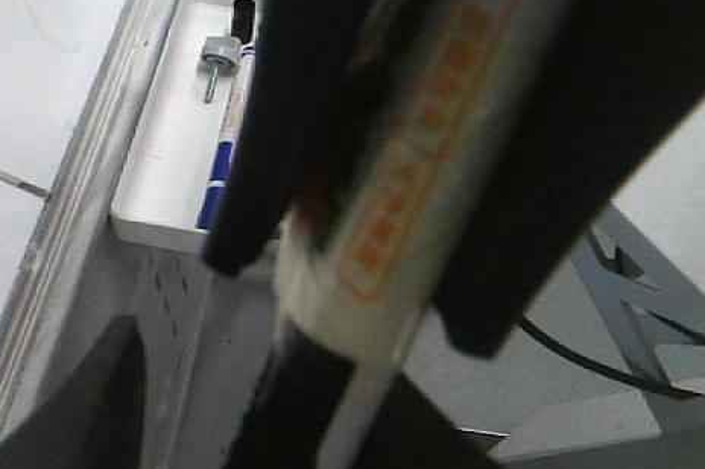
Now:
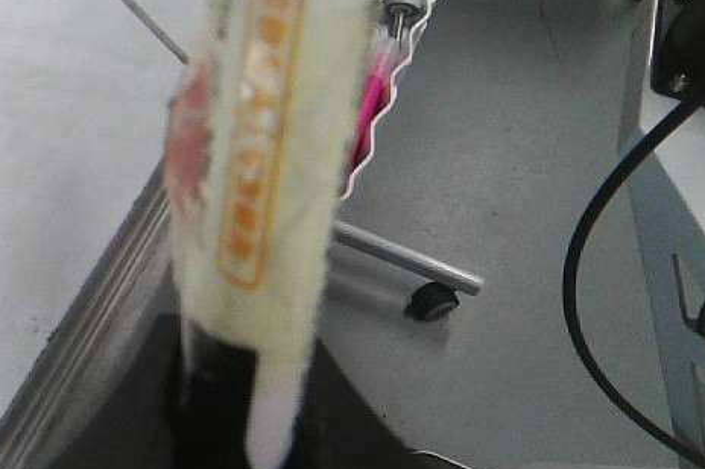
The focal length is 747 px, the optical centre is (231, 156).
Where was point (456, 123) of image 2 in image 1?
hidden
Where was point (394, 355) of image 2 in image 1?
hidden
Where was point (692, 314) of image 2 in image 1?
[609, 255]
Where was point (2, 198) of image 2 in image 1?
out of view
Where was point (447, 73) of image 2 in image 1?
hidden
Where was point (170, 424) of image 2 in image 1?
on the gripper
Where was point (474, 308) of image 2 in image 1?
hidden
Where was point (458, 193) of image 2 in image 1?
hidden
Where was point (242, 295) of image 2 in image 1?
moved
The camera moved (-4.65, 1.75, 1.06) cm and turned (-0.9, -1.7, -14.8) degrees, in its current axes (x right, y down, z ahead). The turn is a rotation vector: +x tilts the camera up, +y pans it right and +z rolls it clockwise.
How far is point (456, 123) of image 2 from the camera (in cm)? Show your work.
Same point in image 1: hidden, so can't triangulate
Estimated depth ~ 144.1 cm
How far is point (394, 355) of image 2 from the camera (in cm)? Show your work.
Same point in image 1: hidden, so can't triangulate
Estimated depth ~ 116.5 cm
